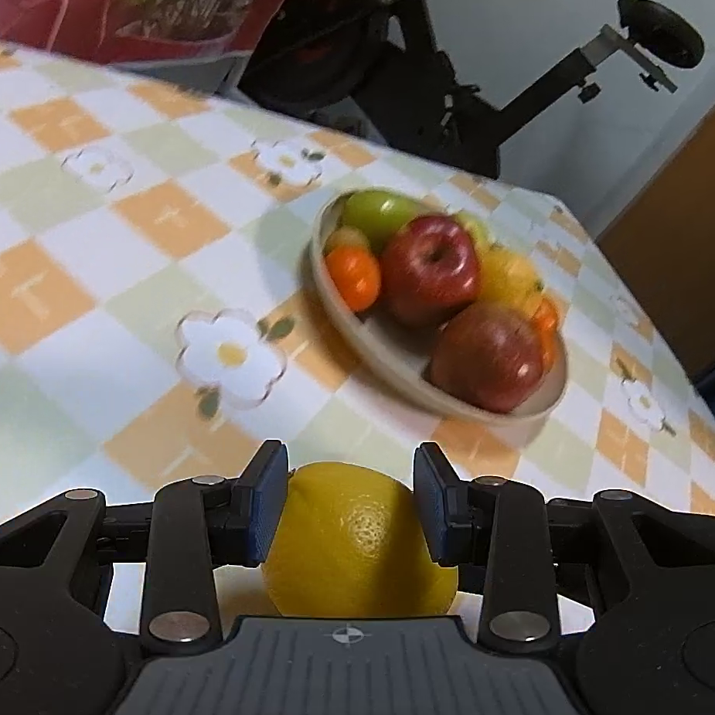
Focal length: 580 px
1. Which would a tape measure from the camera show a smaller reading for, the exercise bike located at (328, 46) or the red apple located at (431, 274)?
the red apple
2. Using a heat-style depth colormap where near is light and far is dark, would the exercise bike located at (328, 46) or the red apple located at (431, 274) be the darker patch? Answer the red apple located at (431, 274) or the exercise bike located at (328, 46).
the exercise bike
